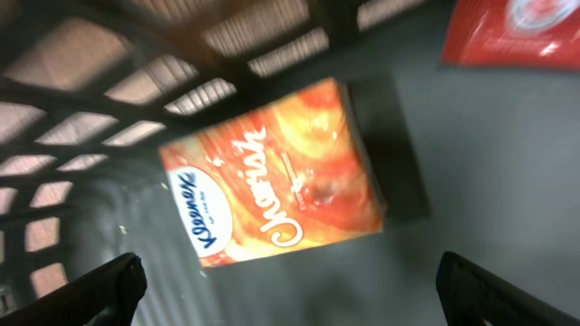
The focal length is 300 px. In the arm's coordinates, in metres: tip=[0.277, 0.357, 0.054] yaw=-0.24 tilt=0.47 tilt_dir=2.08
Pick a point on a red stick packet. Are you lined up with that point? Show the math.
Red stick packet: pixel (506, 32)
Going straight down, the gripper lands at: (294, 258)
Offset right in the picture ≈ 0.060 m
Offset up in the picture ≈ 0.072 m
Picture right, in the arm's axes = (cos(yaw), sin(yaw)) = (cos(-0.24), sin(-0.24)) = (0.971, -0.238)
Picture up, in the arm's axes = (-sin(yaw), cos(yaw)) = (0.238, 0.971)
Move = offset right × picture right + offset up × picture up = 0.060 × (0.971, -0.238) + 0.072 × (0.238, 0.971) = (0.075, 0.056) m
New position = tip + move = (0.277, 0.357) + (0.075, 0.056) = (0.352, 0.413) m
Length of the move = √(0.075² + 0.056²) = 0.094 m
Lined up (within 0.02 m)? 0.094 ≥ 0.02, so no
